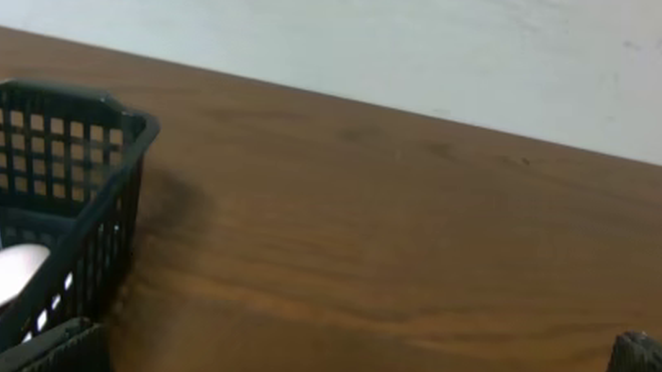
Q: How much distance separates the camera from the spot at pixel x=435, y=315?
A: 35.0 cm.
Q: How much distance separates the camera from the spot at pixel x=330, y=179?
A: 46.5 cm.
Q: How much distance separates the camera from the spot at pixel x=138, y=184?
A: 32.4 cm.
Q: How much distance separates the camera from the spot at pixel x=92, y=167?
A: 34.3 cm.
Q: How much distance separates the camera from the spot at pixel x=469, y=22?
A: 54.2 cm.
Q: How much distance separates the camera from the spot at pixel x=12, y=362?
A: 8.0 cm.
